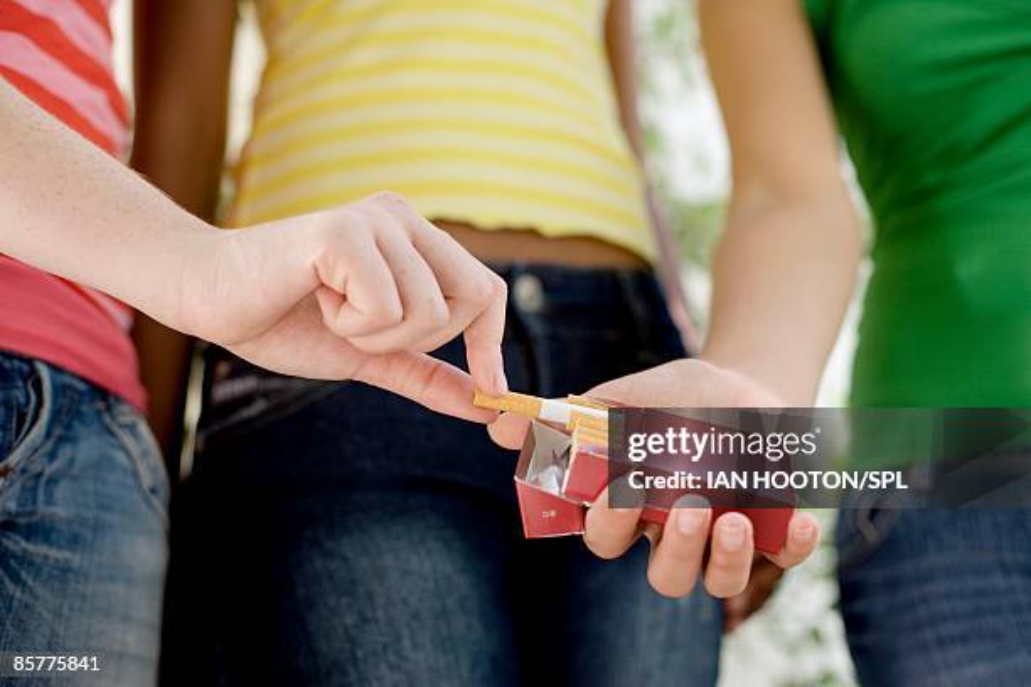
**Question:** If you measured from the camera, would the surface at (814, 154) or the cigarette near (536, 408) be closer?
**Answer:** the cigarette near (536, 408)

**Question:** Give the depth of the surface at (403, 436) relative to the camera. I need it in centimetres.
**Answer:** approx. 79.1cm

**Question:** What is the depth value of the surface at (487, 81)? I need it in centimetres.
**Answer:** approx. 87.2cm

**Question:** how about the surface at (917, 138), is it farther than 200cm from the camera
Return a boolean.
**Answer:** false

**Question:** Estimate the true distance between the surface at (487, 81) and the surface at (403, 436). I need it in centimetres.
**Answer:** approx. 19.1cm

